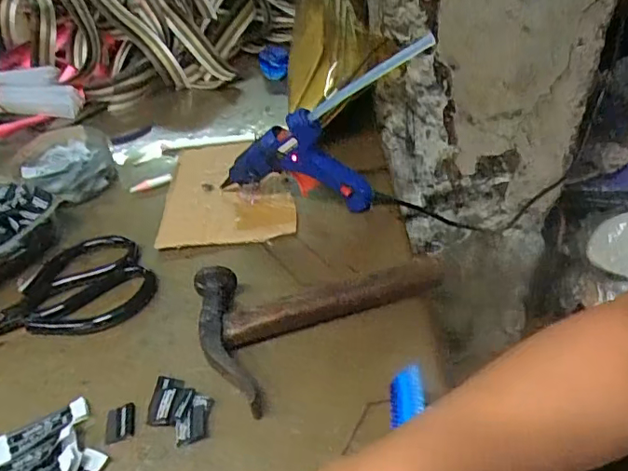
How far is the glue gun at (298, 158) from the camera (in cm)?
47.1
